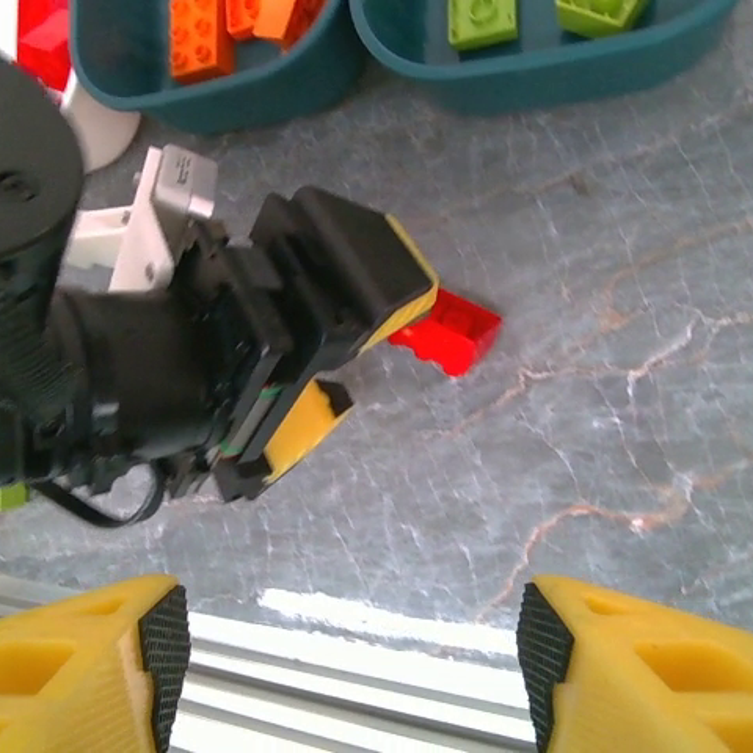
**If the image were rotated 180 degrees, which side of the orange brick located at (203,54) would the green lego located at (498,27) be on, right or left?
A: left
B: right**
A

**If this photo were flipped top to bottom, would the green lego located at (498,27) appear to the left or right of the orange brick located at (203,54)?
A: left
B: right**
B

